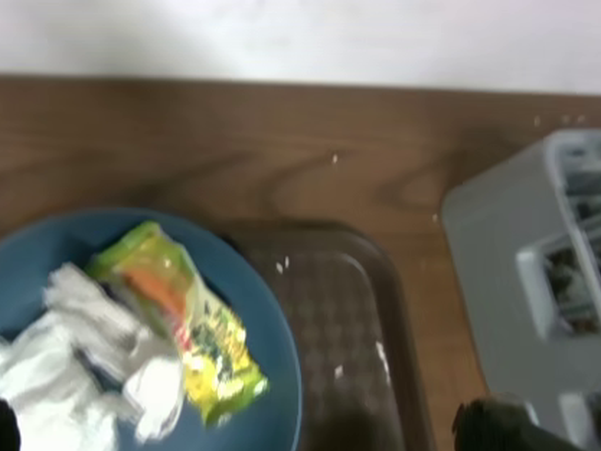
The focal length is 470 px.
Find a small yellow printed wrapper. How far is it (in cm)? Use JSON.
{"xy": [147, 268], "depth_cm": 27.3}
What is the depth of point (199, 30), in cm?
32.4
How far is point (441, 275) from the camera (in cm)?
36.6
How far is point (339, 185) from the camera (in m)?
0.370
